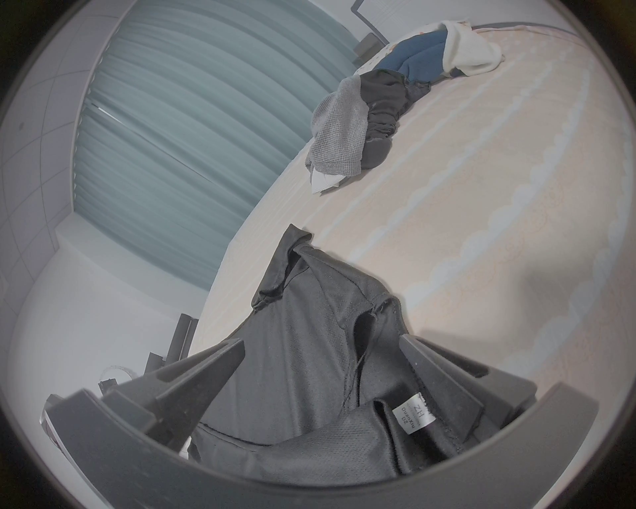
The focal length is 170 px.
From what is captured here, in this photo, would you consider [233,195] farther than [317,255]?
Yes

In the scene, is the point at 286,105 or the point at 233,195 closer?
the point at 286,105

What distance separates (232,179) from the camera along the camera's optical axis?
55.07 inches

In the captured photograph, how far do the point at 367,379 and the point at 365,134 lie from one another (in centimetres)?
28.7

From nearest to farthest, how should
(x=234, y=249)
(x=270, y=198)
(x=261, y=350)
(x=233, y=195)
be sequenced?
1. (x=261, y=350)
2. (x=270, y=198)
3. (x=234, y=249)
4. (x=233, y=195)

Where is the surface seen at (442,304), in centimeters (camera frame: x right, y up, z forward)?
(8.3, -3.3, 9.7)

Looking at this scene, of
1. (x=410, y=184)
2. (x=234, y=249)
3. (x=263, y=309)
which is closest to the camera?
(x=410, y=184)

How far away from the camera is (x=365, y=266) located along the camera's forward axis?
0.17m

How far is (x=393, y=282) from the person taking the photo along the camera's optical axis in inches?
5.29

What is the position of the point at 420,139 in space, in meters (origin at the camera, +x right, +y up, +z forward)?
(0.140, 0.159, 0.186)

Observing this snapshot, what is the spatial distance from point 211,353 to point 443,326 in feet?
0.43

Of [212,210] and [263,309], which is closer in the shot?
[263,309]

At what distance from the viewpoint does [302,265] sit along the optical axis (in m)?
0.24

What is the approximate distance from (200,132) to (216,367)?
5.841ft

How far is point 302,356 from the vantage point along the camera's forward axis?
157mm

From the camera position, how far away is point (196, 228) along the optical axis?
1673mm

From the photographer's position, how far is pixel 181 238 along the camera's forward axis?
1.72 m

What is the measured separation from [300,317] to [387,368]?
114 mm

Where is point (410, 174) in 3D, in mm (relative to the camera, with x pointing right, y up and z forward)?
(107, 94, 174)

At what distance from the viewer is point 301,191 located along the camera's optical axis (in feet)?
1.51

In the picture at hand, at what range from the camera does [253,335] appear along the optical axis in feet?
0.84

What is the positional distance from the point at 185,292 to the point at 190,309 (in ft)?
0.82

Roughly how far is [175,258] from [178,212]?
73.0 centimetres
